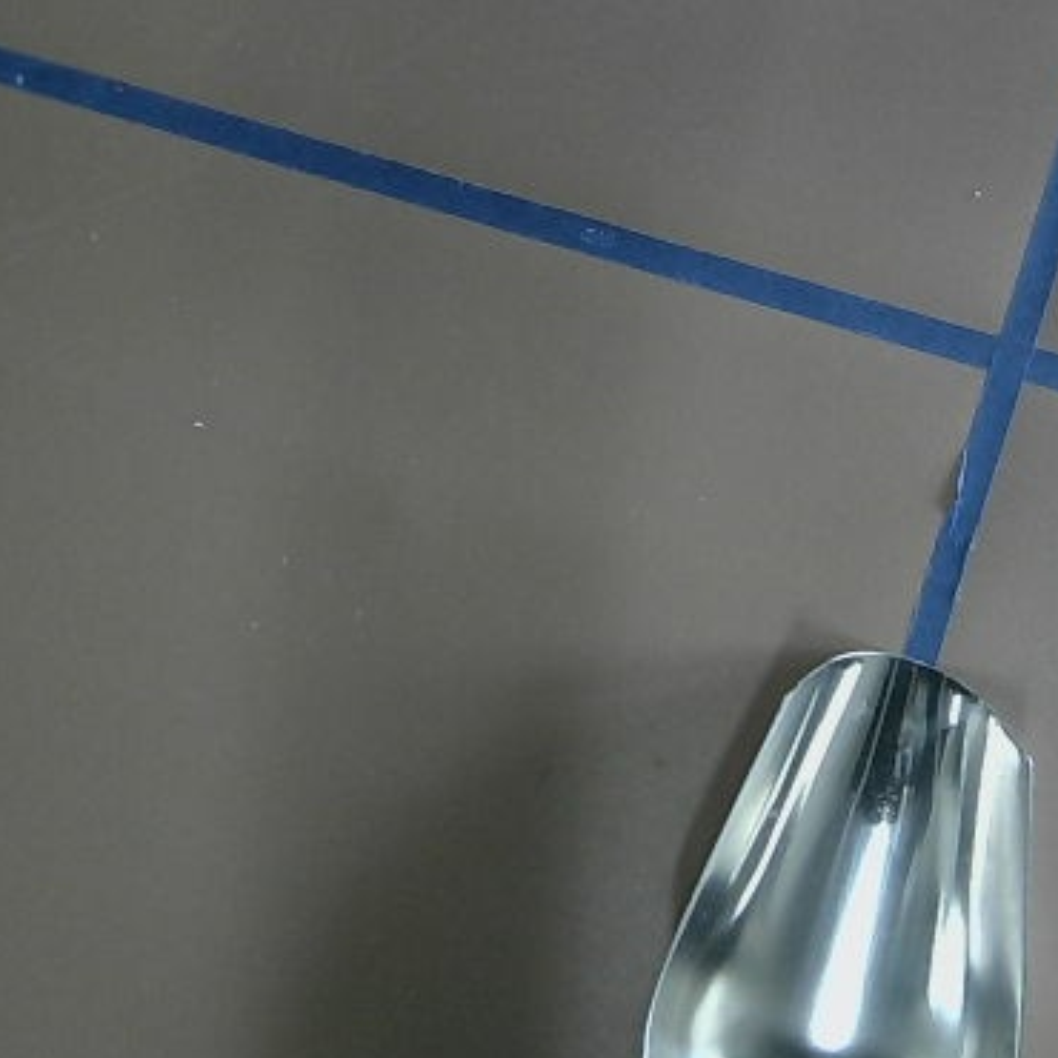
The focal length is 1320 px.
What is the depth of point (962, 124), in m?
0.366
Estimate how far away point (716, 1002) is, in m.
0.348
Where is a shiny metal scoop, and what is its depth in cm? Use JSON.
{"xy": [842, 976], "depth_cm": 35.3}
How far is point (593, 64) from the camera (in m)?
0.367
